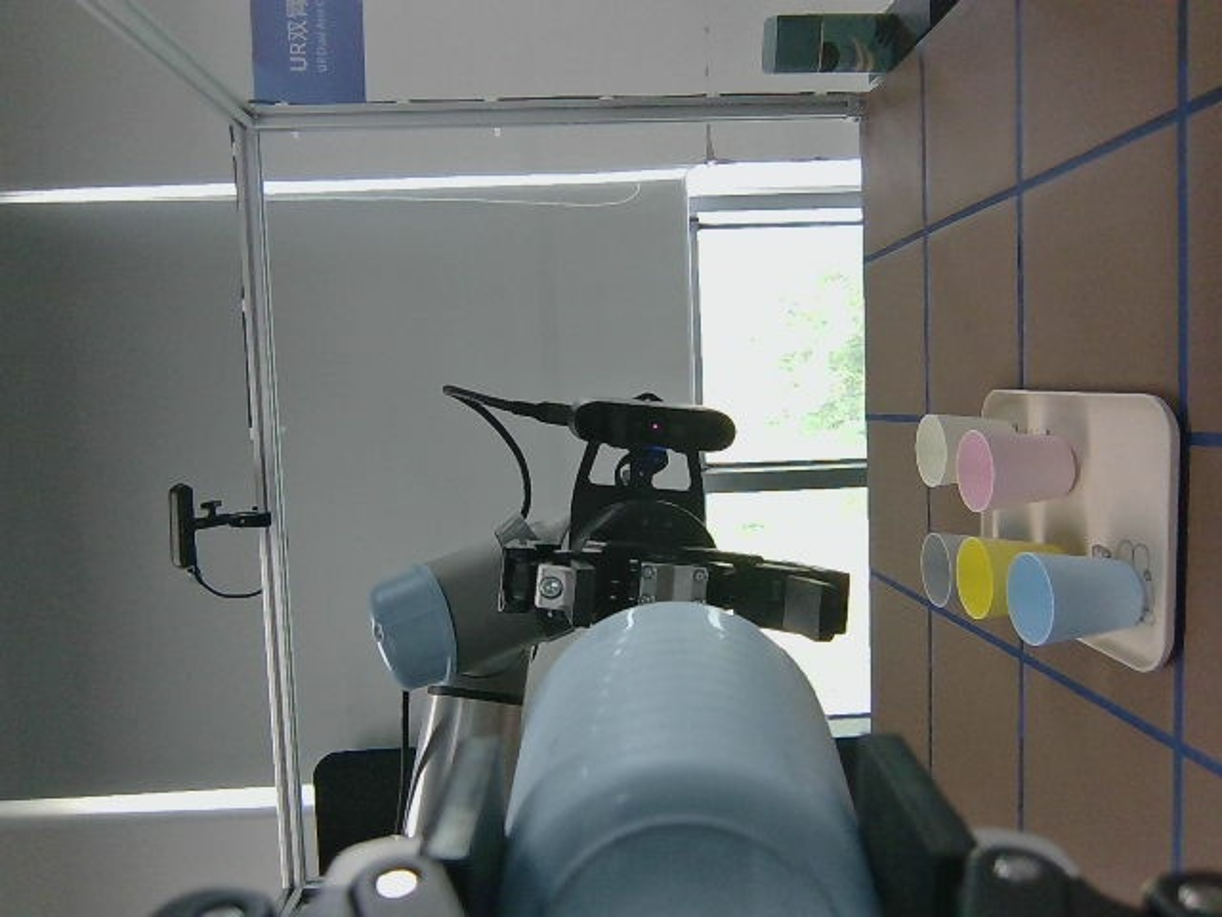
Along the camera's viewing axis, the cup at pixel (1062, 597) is 27.1 inches out.
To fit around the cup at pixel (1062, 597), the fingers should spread 2.5 inches.
